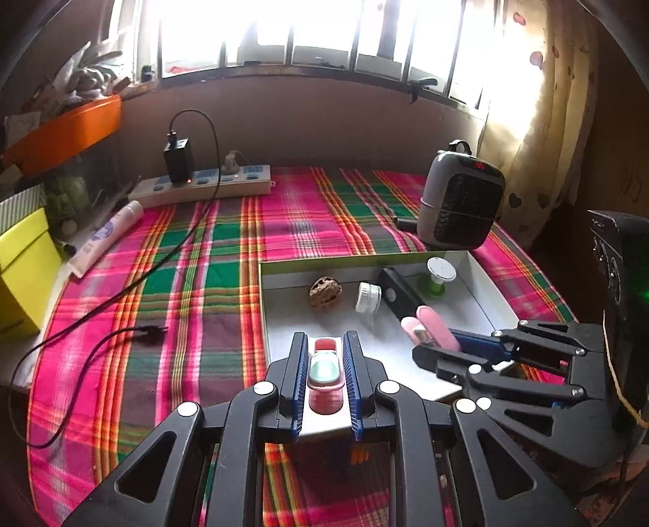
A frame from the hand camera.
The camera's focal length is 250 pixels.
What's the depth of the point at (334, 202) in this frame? Estimated at 38.4 cm.
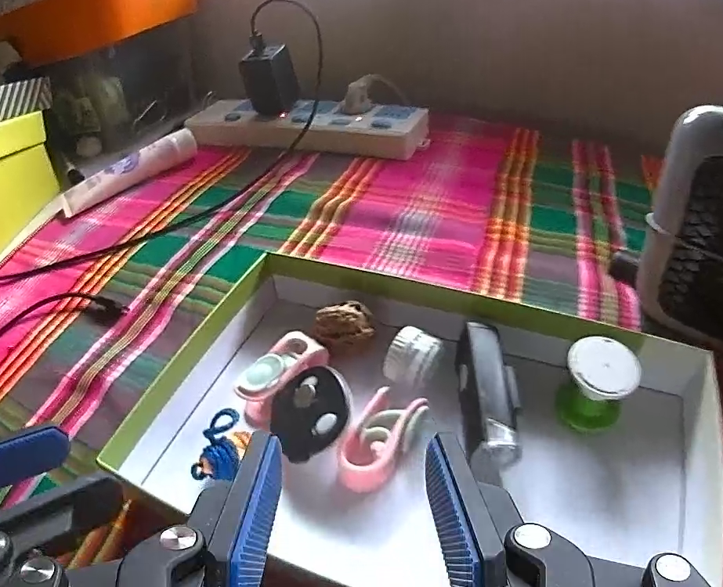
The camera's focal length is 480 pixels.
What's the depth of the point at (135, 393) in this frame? Estimated at 23.4 cm.
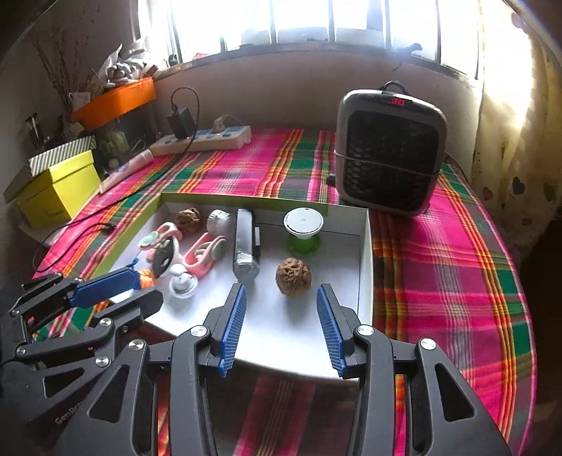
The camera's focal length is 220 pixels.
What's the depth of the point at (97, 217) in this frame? Estimated at 28.7 cm.
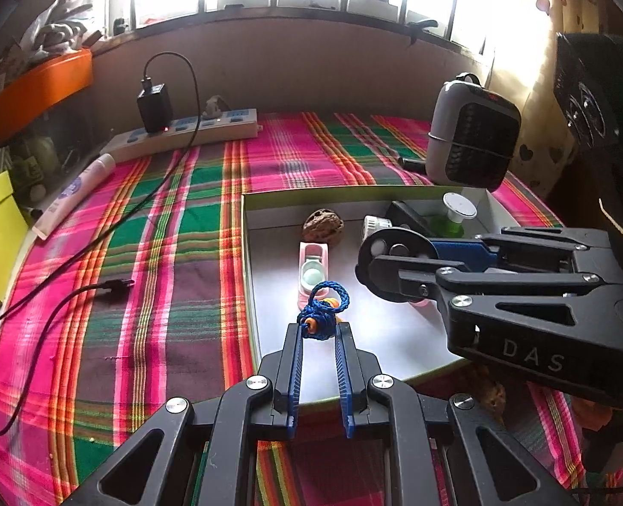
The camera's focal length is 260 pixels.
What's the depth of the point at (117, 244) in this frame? Estimated at 19.1 cm.
